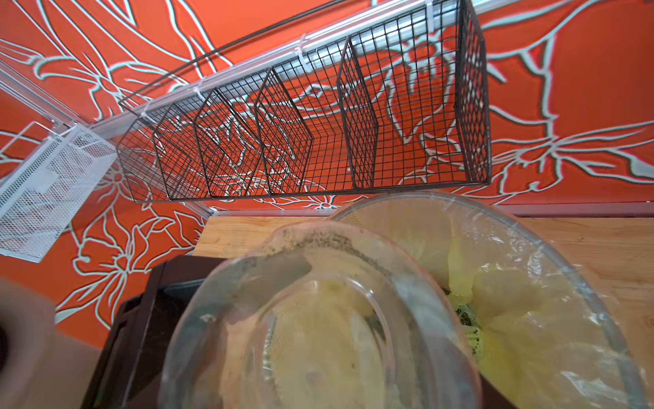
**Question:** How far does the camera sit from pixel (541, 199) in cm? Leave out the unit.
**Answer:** 44.1

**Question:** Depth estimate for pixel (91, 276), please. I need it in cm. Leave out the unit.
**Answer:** 60.2

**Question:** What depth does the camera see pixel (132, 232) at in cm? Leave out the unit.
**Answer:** 68.7

